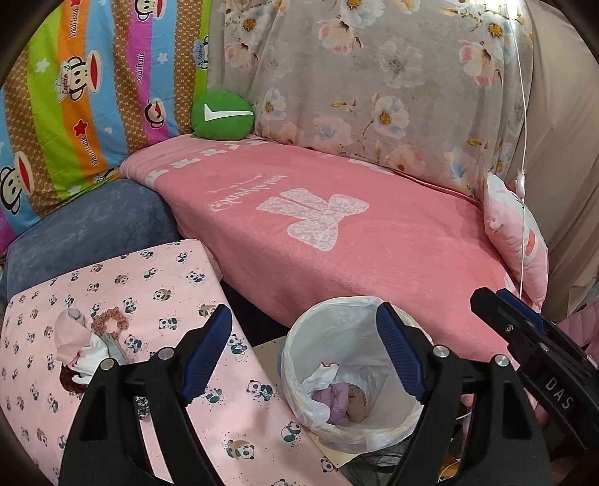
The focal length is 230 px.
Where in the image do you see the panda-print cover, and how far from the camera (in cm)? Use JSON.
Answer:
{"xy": [169, 284], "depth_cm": 37.0}

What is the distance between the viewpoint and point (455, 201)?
0.73m

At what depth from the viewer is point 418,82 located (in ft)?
1.99

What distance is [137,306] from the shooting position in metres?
0.32

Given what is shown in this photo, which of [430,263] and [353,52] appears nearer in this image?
[430,263]

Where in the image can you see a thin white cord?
(525, 140)

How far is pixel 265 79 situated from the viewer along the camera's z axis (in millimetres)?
895

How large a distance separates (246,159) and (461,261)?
30.77 inches

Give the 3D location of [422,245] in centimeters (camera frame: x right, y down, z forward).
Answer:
(27.7, 0.0, 49.5)

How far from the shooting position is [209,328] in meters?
0.10

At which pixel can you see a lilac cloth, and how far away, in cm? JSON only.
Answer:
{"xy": [333, 400], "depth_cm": 37.4}

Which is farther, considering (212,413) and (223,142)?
(223,142)

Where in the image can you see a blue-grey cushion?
(86, 228)

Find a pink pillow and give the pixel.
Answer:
[513, 232]

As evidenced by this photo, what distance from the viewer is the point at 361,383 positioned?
1.403ft

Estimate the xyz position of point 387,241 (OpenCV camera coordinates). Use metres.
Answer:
(0.184, -0.008, 0.491)

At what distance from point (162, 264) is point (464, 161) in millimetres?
1015

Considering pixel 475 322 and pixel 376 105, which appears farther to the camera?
pixel 376 105

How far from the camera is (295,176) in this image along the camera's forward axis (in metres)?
0.72

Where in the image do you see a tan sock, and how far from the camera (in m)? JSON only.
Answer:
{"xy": [358, 404], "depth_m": 0.386}

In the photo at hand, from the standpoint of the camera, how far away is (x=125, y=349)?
0.813ft

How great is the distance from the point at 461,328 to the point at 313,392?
313 mm

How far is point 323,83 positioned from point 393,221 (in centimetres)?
67.3
